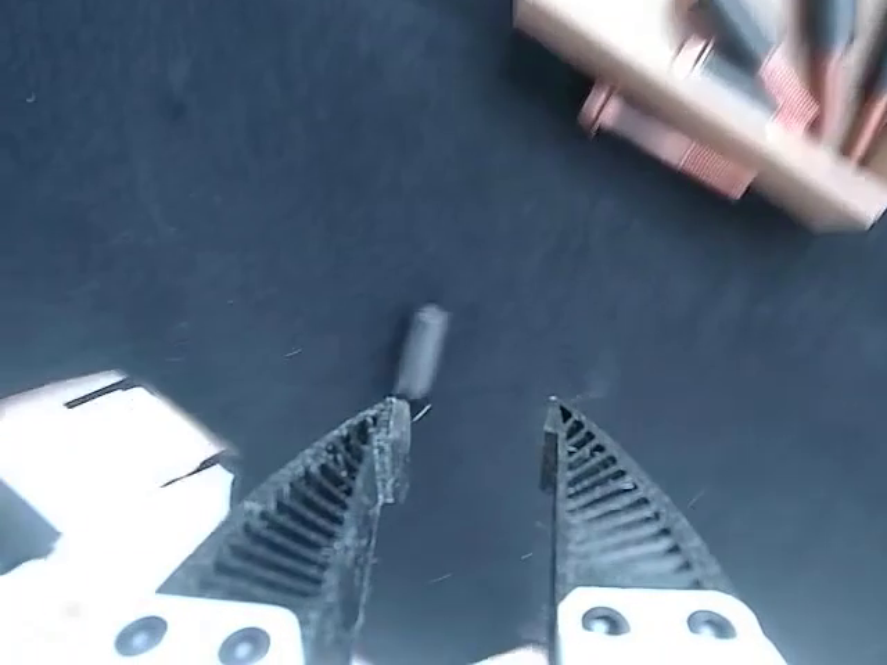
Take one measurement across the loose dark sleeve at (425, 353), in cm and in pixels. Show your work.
Physical span ≈ 1.8 cm
Endpoints: (403, 348), (442, 357)
Span in pixels = √((442 − 403)² + (357 − 348)²) = 40 px
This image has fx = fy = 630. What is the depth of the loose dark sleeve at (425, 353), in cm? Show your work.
Distance = focal length × physical span ÷ span in pixels = 630 × 1.8 ÷ 40 = 28.4 cm
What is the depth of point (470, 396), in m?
0.278
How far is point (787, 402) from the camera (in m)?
0.262
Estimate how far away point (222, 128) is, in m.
0.274
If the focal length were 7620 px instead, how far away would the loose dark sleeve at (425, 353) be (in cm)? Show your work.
Distance = focal length × physical span ÷ span in pixels = 7620 × 1.8 ÷ 40 = 342.9 cm
